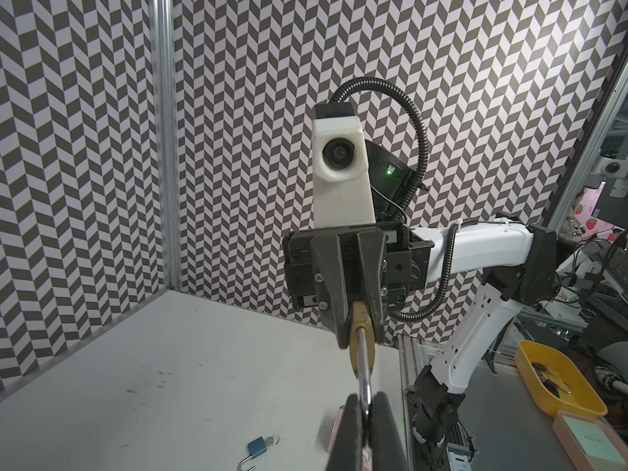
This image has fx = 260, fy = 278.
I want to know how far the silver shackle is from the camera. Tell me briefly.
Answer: Looks like 95 millimeters.
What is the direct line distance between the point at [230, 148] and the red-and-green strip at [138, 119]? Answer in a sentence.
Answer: I don't see a red-and-green strip.
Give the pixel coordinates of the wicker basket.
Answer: I can't see the wicker basket here.
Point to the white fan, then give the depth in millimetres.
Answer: I can't see the white fan here.
